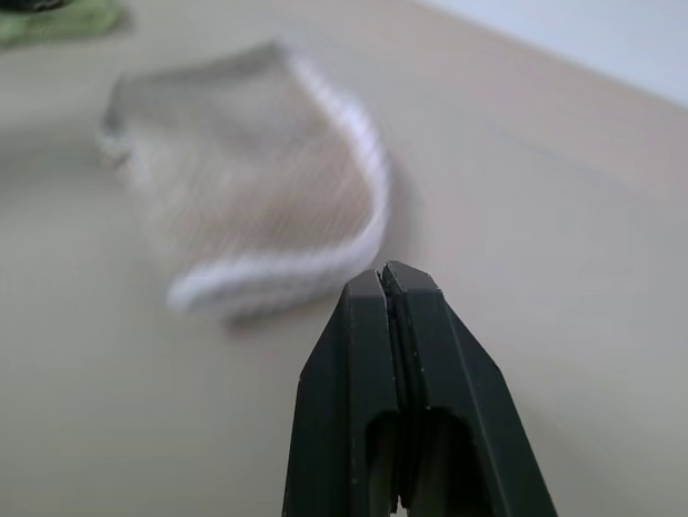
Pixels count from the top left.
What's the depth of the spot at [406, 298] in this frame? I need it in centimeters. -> 7 centimeters.
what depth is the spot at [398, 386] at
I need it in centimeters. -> 6 centimeters.
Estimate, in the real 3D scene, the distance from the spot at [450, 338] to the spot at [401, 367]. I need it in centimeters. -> 1 centimeter.
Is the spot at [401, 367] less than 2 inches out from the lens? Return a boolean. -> False
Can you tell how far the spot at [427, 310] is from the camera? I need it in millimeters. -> 71 millimeters.
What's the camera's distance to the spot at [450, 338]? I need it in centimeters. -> 7 centimeters.
